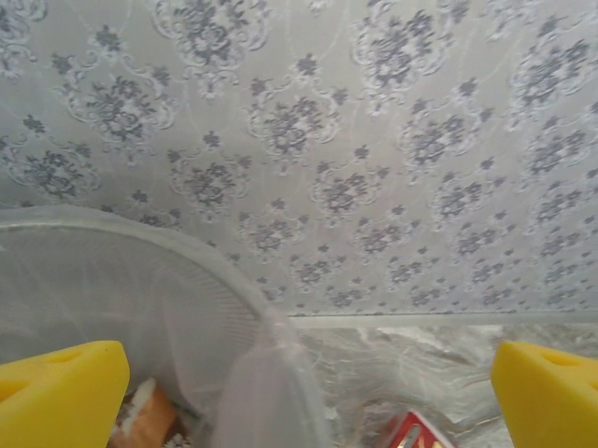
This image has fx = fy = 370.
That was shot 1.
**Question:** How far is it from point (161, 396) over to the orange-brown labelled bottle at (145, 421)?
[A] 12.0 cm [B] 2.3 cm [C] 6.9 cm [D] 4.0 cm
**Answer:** B

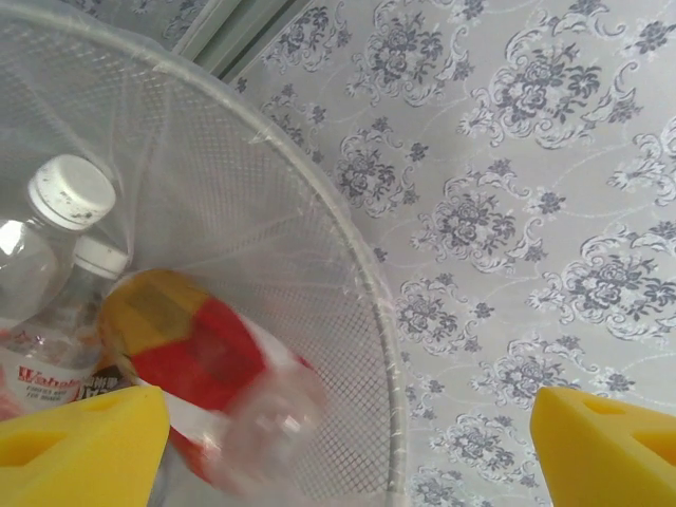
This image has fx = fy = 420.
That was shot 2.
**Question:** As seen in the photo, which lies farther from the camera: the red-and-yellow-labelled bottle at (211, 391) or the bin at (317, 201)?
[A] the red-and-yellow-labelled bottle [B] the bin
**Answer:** B

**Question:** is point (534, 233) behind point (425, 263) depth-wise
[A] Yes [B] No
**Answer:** B

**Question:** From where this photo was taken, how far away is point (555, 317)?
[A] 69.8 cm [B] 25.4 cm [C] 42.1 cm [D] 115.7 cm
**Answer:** B

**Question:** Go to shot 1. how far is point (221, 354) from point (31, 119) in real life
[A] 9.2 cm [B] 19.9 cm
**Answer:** B

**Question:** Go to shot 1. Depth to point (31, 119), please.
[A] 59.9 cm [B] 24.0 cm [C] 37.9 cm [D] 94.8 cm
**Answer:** B

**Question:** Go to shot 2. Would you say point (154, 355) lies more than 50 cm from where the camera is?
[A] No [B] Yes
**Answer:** A

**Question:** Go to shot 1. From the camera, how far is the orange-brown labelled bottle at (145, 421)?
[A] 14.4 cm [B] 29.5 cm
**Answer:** B

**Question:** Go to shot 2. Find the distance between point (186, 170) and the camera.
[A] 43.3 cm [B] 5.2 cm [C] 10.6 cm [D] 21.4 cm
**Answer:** D

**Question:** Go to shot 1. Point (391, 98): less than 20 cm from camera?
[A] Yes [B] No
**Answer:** B

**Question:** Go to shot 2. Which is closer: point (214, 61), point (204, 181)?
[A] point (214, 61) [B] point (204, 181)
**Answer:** B

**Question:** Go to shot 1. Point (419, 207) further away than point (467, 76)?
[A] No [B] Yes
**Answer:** B

